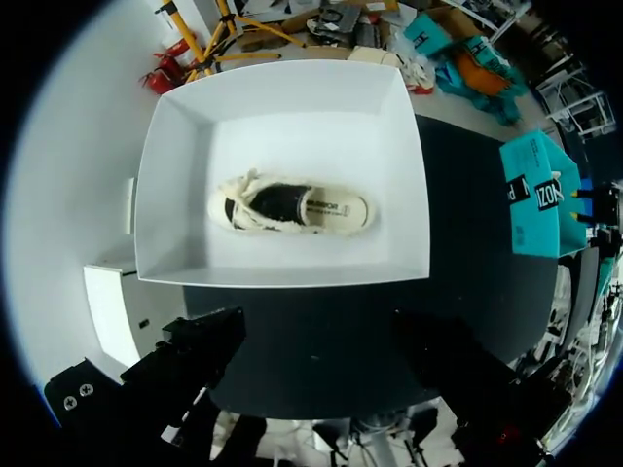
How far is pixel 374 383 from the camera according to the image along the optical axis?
347mm

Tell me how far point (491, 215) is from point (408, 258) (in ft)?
0.993

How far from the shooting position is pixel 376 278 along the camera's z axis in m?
0.225

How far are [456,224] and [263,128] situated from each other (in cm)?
42.0

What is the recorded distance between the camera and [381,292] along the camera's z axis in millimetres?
346

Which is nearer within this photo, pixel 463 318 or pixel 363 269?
pixel 363 269

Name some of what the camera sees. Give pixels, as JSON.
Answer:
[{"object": "white box", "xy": [283, 175]}]

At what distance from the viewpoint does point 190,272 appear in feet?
0.932

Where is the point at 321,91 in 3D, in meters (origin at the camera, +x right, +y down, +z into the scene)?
(0.007, -0.245, 0.278)

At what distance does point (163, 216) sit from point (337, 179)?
30.1cm

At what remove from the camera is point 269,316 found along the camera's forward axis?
13.49 inches

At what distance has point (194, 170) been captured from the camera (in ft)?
1.102

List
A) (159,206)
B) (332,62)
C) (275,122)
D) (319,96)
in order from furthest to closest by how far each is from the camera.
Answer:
1. (275,122)
2. (319,96)
3. (159,206)
4. (332,62)

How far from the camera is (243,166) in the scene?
33.8 cm

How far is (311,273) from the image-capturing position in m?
0.282

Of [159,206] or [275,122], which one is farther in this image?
[275,122]

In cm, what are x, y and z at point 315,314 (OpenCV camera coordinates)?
(-0.3, 13.2, 34.4)

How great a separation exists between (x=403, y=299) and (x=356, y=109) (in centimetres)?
36.7
